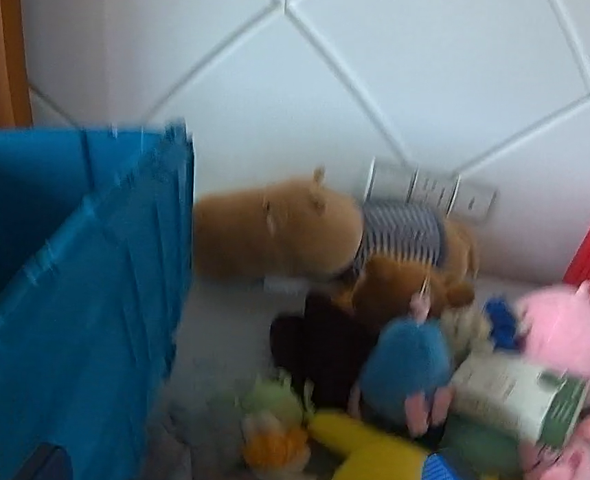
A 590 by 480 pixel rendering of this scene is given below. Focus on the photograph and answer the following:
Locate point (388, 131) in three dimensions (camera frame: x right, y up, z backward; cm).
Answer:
(16.8, 19.7, -73.1)

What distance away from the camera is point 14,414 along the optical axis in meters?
0.153

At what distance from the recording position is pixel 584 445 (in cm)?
31.9

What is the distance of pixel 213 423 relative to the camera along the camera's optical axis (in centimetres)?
40.7

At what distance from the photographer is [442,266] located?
68.4cm

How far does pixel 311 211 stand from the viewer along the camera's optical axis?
0.622 meters

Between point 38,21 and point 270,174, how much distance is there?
1.724 ft

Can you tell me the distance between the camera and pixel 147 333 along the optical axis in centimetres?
33.1

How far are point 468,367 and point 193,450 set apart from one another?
0.982 feet

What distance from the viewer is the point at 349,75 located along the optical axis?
678mm

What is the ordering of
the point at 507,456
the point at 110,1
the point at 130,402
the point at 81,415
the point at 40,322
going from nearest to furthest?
the point at 40,322, the point at 81,415, the point at 130,402, the point at 507,456, the point at 110,1

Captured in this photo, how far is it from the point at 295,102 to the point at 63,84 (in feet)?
1.375

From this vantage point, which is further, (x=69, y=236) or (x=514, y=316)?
(x=514, y=316)

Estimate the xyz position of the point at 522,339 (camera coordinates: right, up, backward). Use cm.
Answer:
(25.6, -9.6, -41.3)

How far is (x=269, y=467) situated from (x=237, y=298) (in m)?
0.313

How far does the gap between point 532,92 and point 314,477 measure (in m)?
0.738

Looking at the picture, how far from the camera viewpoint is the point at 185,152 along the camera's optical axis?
41.1 centimetres

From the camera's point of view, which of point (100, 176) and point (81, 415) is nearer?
point (81, 415)

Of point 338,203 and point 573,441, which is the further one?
point 338,203

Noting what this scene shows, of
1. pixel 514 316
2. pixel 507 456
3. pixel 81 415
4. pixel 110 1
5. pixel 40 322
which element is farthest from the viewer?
pixel 110 1

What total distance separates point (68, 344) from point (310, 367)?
32.5 cm

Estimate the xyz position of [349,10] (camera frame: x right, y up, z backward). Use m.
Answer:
(0.098, 0.379, -0.617)

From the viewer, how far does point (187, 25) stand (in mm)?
624
